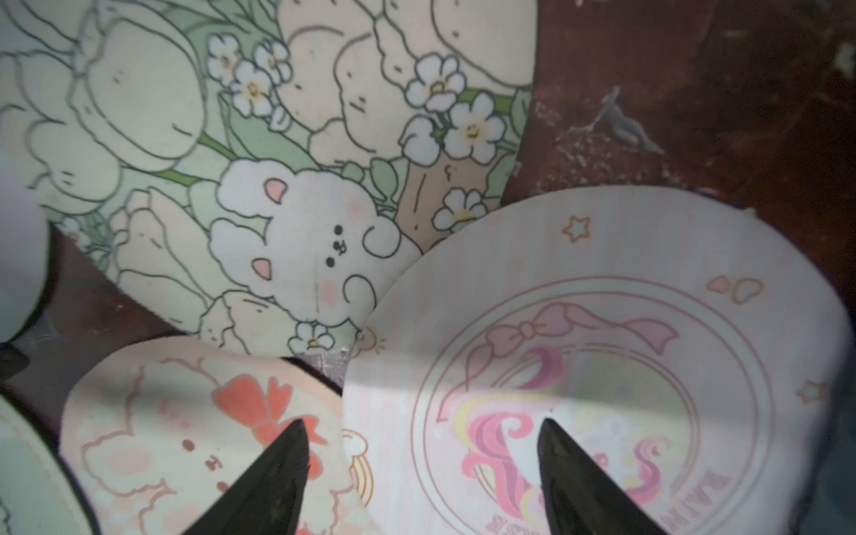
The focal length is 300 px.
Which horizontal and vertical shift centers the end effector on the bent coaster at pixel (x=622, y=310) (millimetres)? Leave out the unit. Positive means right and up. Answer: (67, 29)
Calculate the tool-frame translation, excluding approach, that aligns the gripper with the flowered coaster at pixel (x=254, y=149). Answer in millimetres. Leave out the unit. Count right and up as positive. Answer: (-56, 75)
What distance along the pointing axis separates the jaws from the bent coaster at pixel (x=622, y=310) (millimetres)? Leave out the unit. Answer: 22
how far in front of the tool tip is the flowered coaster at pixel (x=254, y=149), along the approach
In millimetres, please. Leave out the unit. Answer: 42
